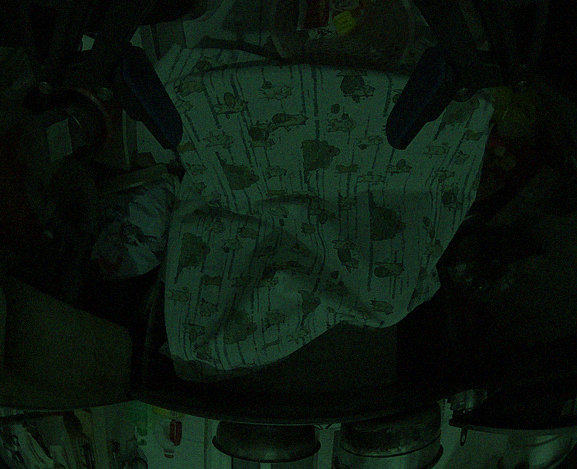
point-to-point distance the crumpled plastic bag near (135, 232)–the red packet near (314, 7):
675 millimetres.
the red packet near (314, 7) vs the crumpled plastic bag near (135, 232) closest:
The red packet.
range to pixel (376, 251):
414 millimetres.
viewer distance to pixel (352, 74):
268 millimetres.
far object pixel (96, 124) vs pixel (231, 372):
Pixel (231, 372).
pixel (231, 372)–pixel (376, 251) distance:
386 millimetres.
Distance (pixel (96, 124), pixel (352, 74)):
478 millimetres.
